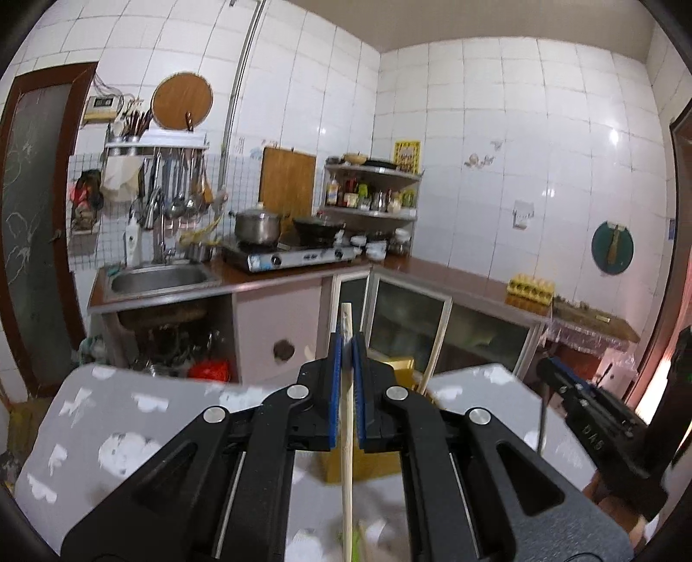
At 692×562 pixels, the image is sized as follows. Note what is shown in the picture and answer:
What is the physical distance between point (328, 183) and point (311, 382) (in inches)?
80.00

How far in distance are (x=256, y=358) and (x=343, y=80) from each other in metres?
2.144

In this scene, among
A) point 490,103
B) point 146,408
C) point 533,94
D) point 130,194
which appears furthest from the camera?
point 490,103

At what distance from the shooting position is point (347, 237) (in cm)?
219.8

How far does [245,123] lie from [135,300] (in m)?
1.216

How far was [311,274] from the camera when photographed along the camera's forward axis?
4.330ft

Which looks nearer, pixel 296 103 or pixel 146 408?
pixel 146 408

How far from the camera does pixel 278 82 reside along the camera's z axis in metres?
1.420

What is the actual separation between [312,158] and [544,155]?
1.652 meters

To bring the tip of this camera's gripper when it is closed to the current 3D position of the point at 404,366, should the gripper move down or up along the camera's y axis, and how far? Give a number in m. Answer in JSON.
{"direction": "down", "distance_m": 0.092}

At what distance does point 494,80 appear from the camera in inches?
53.85

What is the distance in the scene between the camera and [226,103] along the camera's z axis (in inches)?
48.59

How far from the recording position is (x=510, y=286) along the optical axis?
54.20 inches

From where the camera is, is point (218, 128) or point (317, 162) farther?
point (317, 162)

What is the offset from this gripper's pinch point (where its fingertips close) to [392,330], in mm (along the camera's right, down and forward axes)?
(300, 319, 1543)

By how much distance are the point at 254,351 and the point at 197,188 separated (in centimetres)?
92.5

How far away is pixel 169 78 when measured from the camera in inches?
35.59

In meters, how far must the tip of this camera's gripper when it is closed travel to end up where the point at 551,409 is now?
0.633

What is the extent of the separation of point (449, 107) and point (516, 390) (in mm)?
2015

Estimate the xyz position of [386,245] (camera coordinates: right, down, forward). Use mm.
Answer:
(312, -238, 2076)

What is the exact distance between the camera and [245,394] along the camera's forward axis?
44.0 centimetres

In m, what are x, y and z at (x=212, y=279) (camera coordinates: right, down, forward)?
(-0.568, 0.018, 1.036)

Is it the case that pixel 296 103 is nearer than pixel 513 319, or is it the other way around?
pixel 513 319

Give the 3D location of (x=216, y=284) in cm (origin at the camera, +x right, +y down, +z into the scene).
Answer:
(-52.5, 3.6, 99.6)

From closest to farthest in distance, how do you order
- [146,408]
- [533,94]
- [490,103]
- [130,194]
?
[146,408] → [130,194] → [533,94] → [490,103]

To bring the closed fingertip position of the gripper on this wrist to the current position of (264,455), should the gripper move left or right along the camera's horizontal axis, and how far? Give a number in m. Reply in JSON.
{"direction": "left", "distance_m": 0.019}

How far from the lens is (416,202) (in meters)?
2.023
